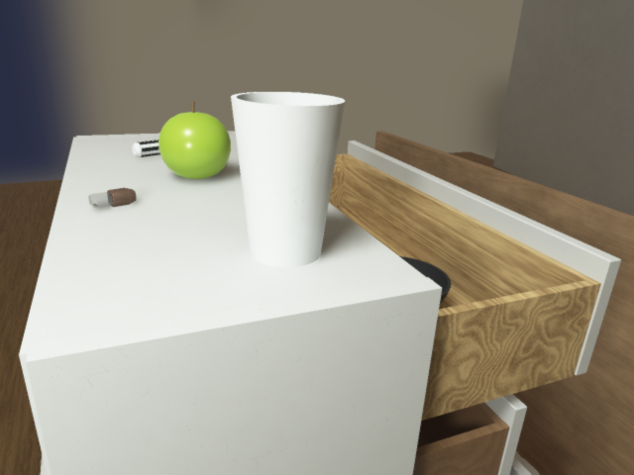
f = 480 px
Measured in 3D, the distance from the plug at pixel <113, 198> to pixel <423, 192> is 0.36m.
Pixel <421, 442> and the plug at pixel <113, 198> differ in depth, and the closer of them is the plug at pixel <113, 198>.
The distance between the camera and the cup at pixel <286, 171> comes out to 0.27m.
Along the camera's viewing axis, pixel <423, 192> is 0.60m out.
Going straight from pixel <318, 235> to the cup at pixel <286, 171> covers 0.05m.
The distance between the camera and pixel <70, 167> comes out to 0.50m.
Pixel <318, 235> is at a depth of 0.31m.
